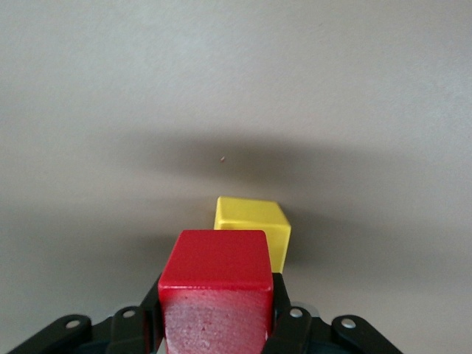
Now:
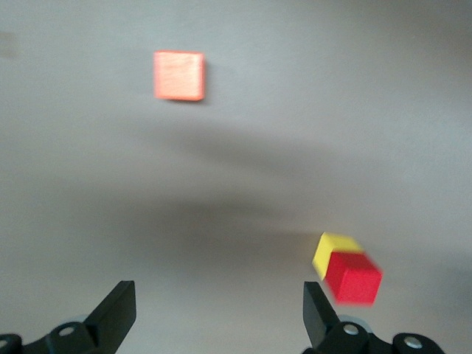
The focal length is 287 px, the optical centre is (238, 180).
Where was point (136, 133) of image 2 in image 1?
out of view
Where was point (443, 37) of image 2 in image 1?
out of view
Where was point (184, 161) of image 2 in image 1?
out of view
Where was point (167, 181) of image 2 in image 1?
out of view
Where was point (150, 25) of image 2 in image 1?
out of view
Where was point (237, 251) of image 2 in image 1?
[62, 252]
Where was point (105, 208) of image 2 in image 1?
out of view
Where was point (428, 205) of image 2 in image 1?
[411, 134]
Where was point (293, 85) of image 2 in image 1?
out of view
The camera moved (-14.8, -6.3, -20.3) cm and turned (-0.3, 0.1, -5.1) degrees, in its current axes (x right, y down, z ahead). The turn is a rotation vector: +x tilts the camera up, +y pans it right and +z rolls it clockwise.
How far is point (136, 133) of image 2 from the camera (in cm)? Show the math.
In image 1: out of view, so can't triangulate
Depth by eye ≈ 37.6 cm
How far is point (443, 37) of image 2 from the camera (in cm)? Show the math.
In image 1: out of view, so can't triangulate
Depth by eye ≈ 35.9 cm
